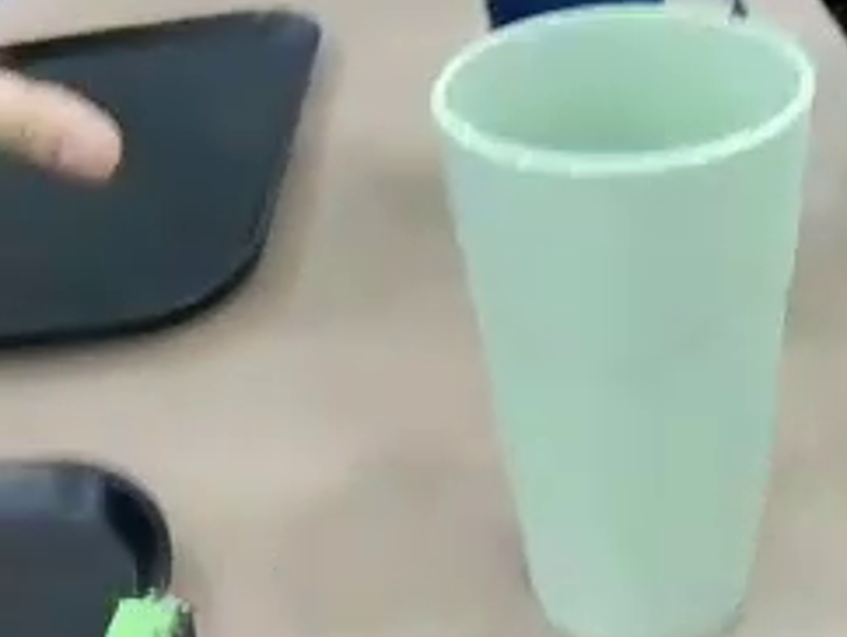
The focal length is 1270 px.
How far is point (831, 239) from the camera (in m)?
0.524
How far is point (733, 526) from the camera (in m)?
0.330
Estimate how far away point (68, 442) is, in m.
0.446
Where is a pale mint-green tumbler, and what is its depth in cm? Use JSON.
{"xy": [687, 211], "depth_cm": 26.1}
